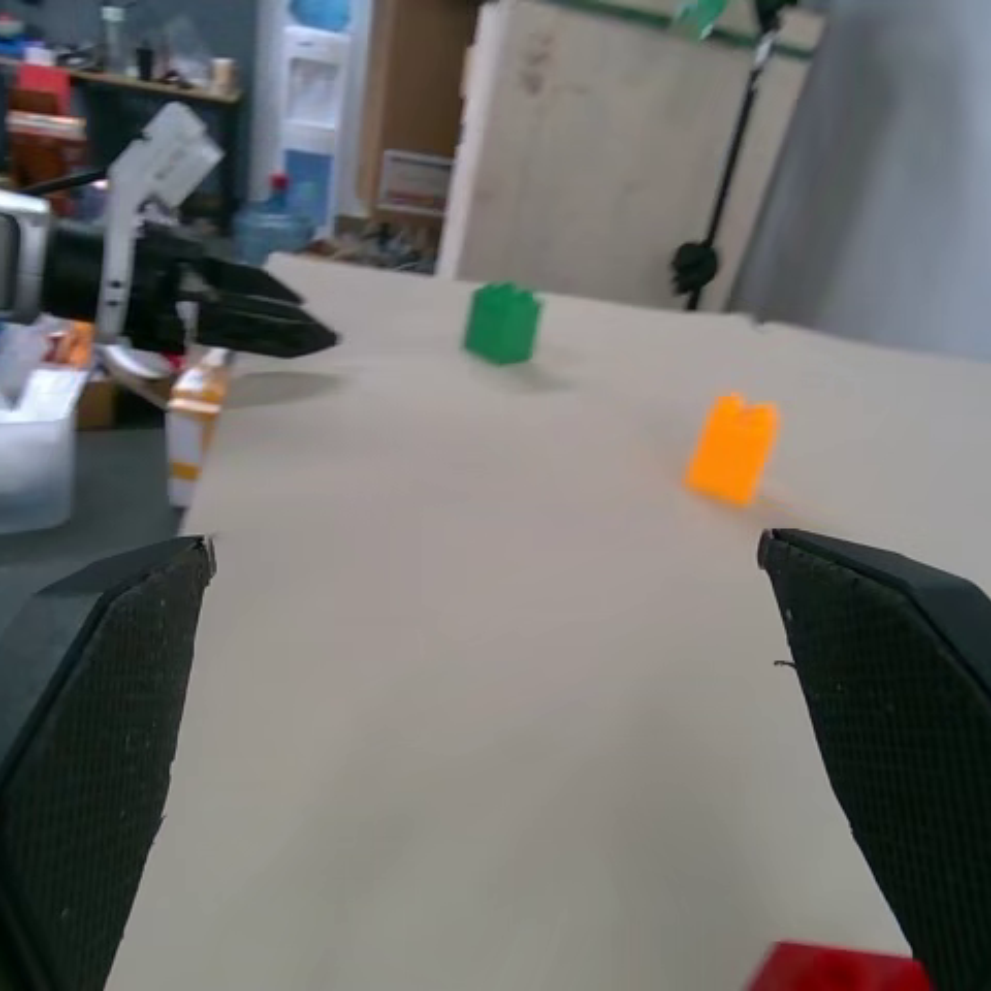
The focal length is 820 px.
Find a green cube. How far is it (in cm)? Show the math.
Position in the image: (504, 310)
Endpoints: (495, 361), (511, 284)
Apparent size = √((511 − 495)² + (361 − 284)²) = 79 px
Physical size ≈ 4.8 cm
Depth = focal length × physical size / apparent size = 820 × 4.8 / 79 = 49.8 cm
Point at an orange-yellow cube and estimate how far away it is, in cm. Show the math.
Position in the image: (740, 434)
Endpoints: (716, 495), (749, 406)
Apparent size = √((749 − 716)² + (495 − 406)²) = 95 px
Physical size ≈ 4.4 cm
Depth = focal length × physical size / apparent size = 820 × 4.4 / 95 = 38.0 cm
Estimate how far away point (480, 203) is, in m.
1.146
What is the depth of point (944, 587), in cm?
7.5
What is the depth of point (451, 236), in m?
1.174
